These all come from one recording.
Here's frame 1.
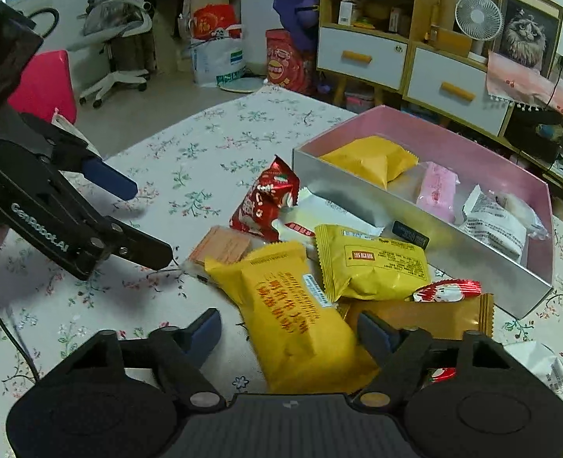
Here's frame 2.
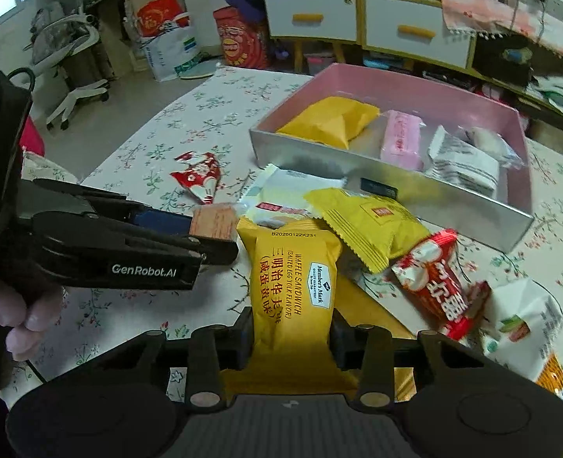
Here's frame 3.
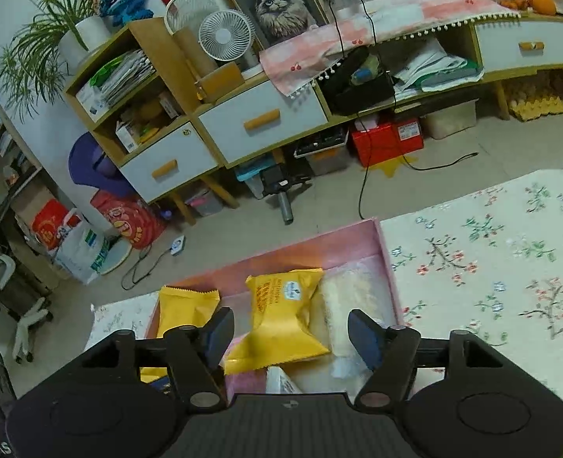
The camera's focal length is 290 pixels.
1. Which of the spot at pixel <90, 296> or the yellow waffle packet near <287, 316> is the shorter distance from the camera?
The yellow waffle packet near <287, 316>, it seems.
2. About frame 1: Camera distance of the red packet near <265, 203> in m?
Close to 0.220m.
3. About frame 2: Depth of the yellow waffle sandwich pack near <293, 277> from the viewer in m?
Somewhere near 0.123m.
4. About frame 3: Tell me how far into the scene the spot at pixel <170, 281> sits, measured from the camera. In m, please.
1.010m.
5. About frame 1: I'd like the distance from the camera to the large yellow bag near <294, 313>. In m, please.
The large yellow bag near <294, 313> sits about 0.146m away.
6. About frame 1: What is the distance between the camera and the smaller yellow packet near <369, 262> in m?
Its depth is about 0.177m.
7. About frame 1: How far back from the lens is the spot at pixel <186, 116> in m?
Estimated at 1.271m.
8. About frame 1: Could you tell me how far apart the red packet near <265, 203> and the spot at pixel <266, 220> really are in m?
I'd say 0.013m.
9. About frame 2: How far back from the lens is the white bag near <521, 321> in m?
Roughly 0.113m.
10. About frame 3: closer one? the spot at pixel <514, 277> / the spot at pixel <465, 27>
Should be the spot at pixel <514, 277>.
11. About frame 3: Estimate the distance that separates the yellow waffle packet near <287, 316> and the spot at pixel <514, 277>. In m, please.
approx 0.189m
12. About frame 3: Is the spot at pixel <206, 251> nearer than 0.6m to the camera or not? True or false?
false
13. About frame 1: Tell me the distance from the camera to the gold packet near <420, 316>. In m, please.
It's about 0.149m away.
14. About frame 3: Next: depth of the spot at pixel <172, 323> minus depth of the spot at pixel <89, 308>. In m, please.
Depth difference is -0.945m.
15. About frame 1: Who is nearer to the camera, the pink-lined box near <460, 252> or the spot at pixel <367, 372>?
The spot at pixel <367, 372> is in front.
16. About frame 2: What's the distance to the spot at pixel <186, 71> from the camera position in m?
About 1.436m.
